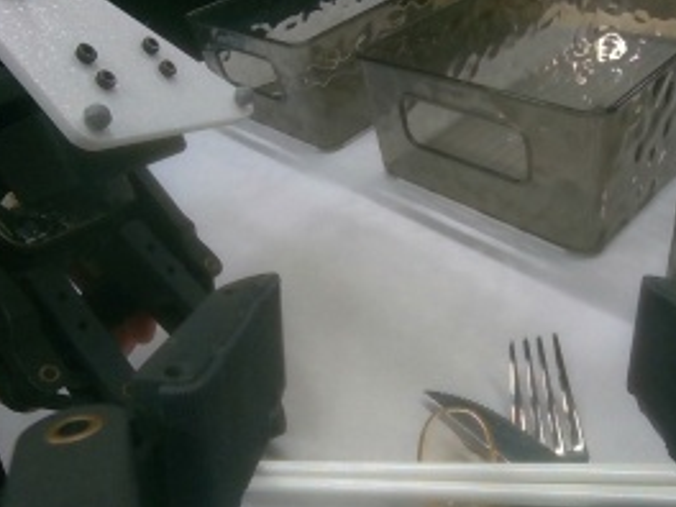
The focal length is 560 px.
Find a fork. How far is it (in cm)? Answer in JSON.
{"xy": [544, 416], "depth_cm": 20.8}
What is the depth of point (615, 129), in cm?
22.7
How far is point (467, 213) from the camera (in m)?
0.307
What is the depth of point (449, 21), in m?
0.344
